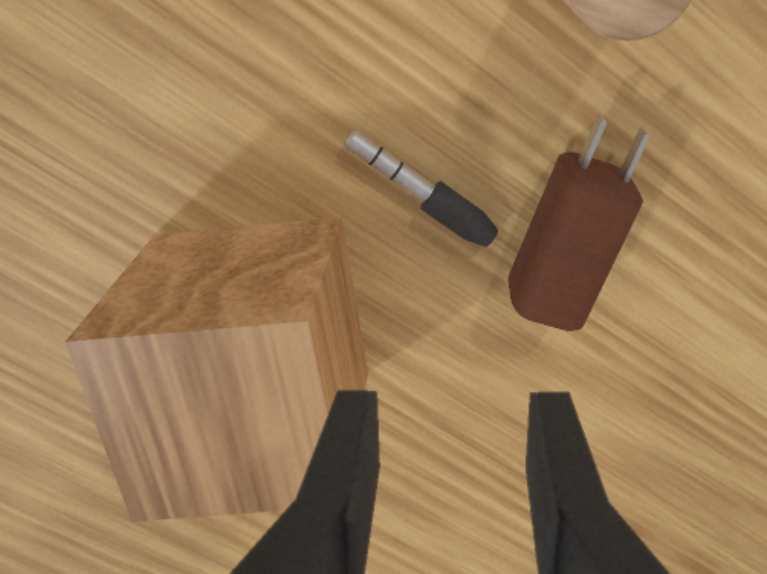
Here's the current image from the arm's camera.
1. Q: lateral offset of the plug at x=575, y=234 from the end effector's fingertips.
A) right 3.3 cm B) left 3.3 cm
A
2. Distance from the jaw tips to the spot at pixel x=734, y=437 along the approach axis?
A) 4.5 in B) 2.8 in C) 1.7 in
A
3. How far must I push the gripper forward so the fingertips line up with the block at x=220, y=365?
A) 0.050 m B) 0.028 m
A
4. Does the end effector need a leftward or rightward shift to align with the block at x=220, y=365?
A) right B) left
B
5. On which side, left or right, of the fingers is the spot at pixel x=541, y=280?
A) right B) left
A
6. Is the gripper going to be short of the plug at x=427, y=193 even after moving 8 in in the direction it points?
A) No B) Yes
A
